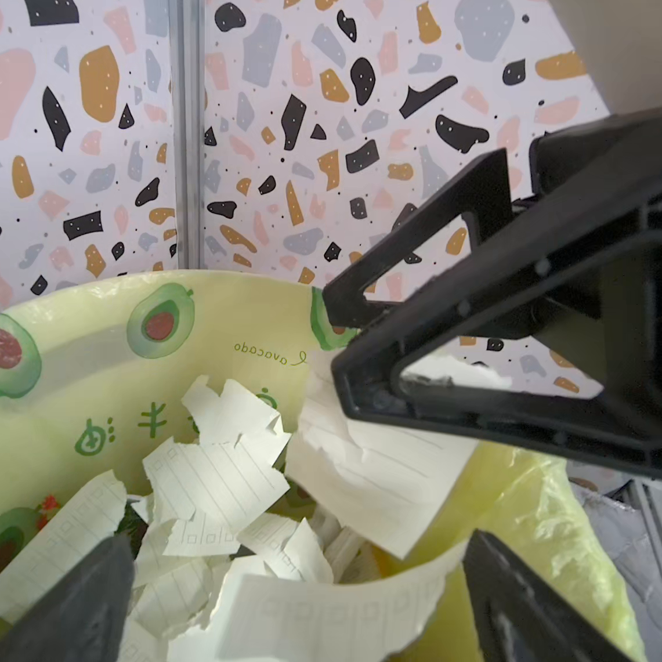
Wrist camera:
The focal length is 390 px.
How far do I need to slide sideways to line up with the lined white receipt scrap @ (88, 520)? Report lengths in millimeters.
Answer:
Best guess: 114 millimeters to the left.
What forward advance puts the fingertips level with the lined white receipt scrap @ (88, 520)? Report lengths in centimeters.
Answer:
8.2 centimeters ahead.
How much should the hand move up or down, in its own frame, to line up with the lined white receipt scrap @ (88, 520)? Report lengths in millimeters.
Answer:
It's 91 millimeters down.
